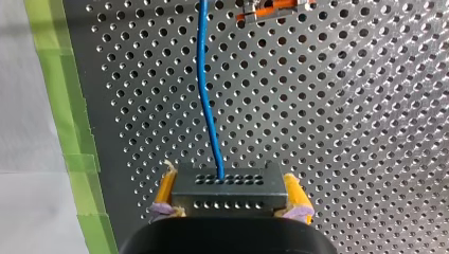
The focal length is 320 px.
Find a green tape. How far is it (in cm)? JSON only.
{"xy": [49, 38], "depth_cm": 33.9}
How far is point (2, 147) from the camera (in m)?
0.405
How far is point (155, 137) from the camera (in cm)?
38.0
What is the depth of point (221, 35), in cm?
32.8
